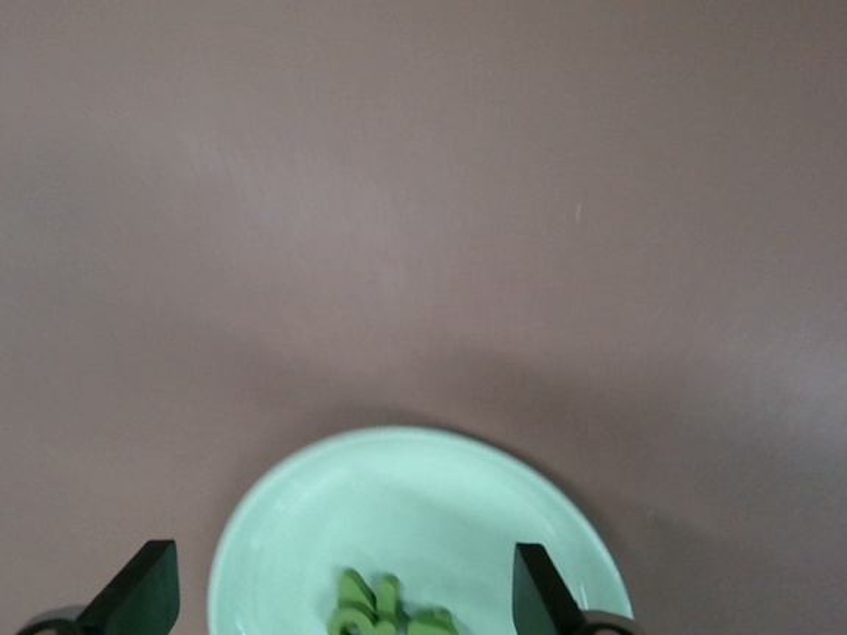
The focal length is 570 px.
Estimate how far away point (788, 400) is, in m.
0.247
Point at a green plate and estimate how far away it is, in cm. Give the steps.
Position in the image: (427, 506)
Endpoints: (213, 566), (615, 566)
Apparent size = 615 - 213 = 402 px
True size ≈ 18.7 cm
Depth = focal length * true size / apparent size = 570 * 18.7 / 402 = 26.5 cm
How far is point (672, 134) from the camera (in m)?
0.247
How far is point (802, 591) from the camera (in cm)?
25.2
